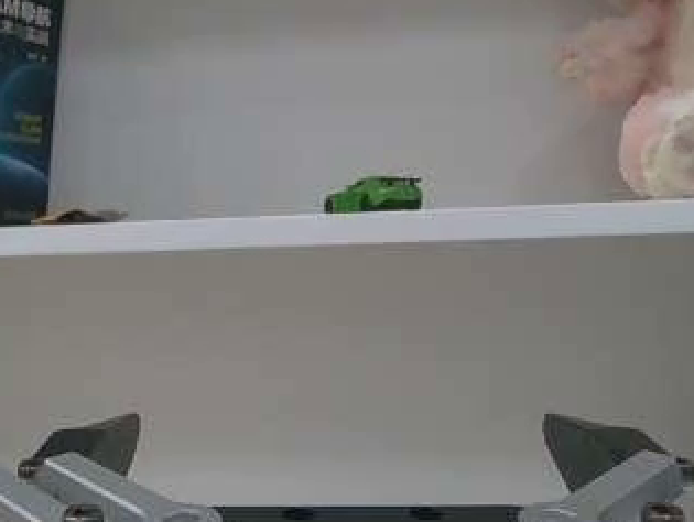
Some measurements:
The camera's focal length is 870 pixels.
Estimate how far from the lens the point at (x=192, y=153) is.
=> 75.6 centimeters.
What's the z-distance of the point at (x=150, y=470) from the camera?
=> 77.4 centimeters.
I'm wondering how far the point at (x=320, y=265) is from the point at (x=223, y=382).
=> 13.5 centimeters.
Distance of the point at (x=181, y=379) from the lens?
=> 76.8 centimeters.
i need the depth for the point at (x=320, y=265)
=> 74.7 centimeters.
